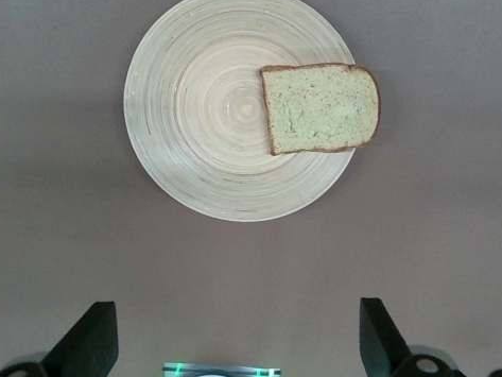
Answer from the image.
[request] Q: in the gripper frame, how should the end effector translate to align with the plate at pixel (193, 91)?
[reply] 8.6 cm left, 10.8 cm up
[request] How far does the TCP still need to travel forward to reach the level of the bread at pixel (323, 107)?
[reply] 35.7 cm
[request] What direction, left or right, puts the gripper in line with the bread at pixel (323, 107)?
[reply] Right
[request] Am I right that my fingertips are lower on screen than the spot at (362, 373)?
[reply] No
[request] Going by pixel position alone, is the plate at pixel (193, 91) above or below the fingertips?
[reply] Above
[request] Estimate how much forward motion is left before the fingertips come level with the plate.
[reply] 39.0 cm
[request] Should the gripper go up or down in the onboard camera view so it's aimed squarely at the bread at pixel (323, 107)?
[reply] Up
